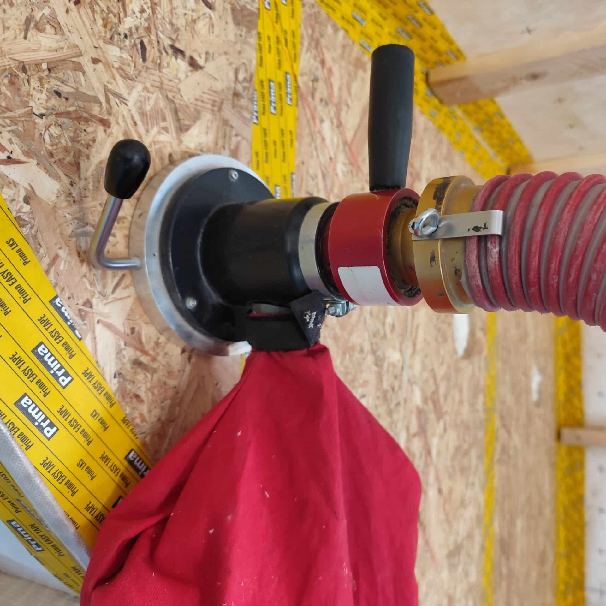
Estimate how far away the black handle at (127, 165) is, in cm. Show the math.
Endpoints: (127, 138), (127, 199)
Real size ~ 3.7 cm
Size in the image = 199 - 138 = 61 px
Focal length ~ 540 px
Depth = focal length * real size / size in the image = 540 * 3.7 / 61 = 32.8 cm
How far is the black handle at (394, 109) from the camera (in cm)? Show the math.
Endpoints: (393, 44), (386, 190)
Real size ~ 9.9 cm
Size in the image = sqrt((393 - 386)**2 + (190 - 44)**2) = 146 px
Depth = focal length * real size / size in the image = 540 * 9.9 / 146 = 36.6 cm
